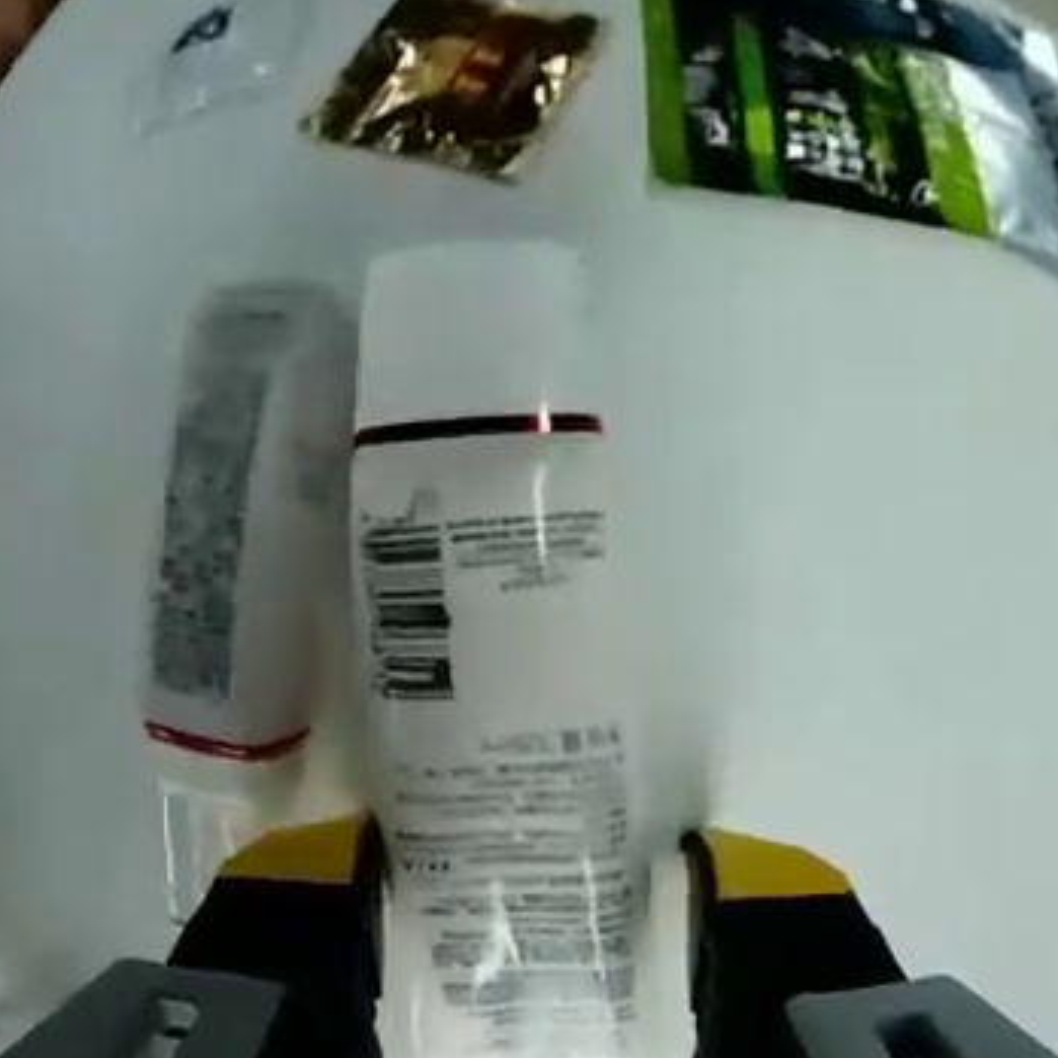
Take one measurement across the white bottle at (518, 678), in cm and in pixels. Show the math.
True span ≈ 4.3 cm
Edge pixels: (362, 694), (632, 667)
Span in the image = √((632 − 362)² + (694 − 667)²) = 271 px
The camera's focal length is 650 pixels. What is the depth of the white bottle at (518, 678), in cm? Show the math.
Distance from the camera = focal length × true span / span in the image = 650 × 4.3 / 271 = 10.3 cm
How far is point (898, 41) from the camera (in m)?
0.13
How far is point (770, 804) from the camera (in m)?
0.12
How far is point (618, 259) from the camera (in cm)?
12.9
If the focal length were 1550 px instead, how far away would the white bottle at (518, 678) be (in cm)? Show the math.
Distance from the camera = focal length × true span / span in the image = 1550 × 4.3 / 271 = 24.6 cm
